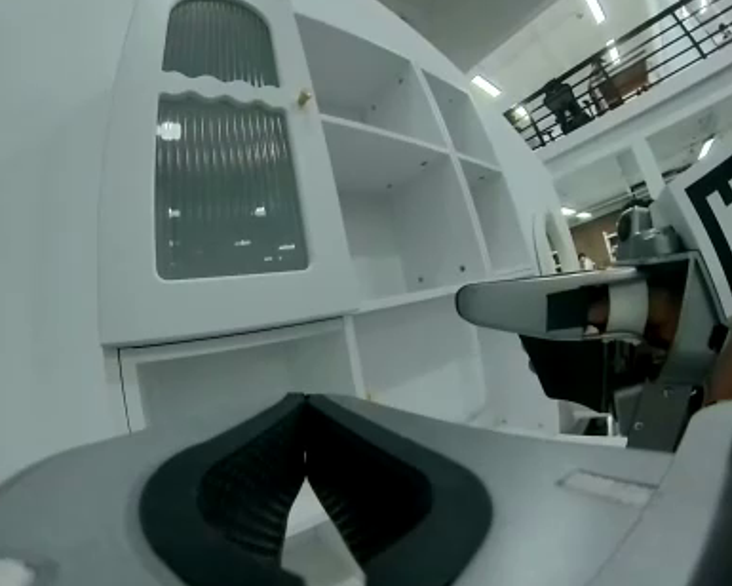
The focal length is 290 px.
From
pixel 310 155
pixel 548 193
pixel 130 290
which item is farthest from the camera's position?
pixel 548 193

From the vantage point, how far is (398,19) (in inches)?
49.50

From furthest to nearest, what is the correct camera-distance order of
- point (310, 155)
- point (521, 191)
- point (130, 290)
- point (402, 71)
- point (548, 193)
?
1. point (548, 193)
2. point (521, 191)
3. point (402, 71)
4. point (310, 155)
5. point (130, 290)

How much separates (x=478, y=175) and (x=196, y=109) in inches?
30.28

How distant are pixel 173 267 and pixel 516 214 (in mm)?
874

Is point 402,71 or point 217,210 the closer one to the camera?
point 217,210

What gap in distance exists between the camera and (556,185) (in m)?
2.324

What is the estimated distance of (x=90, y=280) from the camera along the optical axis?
0.350 meters

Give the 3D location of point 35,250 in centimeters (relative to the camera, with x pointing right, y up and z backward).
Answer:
(-55.8, 5.6, -28.5)

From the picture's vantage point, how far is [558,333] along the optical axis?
0.478 feet

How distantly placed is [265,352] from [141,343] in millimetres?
323

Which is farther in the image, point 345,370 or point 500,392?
point 500,392

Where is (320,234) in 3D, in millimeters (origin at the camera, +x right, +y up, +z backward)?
(-57, 74, -356)

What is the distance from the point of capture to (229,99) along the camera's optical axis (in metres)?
0.302

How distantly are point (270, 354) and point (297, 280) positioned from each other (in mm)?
277

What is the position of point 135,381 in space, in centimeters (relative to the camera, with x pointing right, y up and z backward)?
(-21.7, -9.5, -22.0)

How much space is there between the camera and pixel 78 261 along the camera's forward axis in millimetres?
338

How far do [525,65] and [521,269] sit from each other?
613.4 cm

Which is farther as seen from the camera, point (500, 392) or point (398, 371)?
point (500, 392)

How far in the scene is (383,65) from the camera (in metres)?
0.653

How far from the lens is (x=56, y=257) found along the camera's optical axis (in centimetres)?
31.1

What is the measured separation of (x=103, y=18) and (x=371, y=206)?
0.933m

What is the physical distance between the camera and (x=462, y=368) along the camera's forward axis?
91.9cm
